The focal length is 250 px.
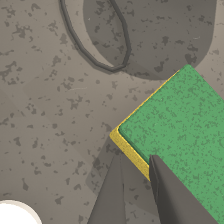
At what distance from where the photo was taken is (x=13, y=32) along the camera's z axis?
170mm

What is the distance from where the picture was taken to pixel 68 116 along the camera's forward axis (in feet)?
0.541

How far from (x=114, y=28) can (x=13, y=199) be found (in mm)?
132

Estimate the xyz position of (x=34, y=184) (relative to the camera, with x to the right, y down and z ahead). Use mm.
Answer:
(-47, 44, 153)

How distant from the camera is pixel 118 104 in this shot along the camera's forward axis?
173 millimetres

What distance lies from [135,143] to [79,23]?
0.323 feet

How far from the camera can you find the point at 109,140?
167 mm

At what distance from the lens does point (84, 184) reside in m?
0.158

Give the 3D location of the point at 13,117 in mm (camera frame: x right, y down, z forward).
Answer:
(-62, 4, 159)

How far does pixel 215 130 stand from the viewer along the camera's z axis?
0.144 m

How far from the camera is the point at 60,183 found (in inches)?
6.13

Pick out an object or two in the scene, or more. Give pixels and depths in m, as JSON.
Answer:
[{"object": "sponge", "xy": [205, 149], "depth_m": 0.141}]

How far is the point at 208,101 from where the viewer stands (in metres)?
0.147
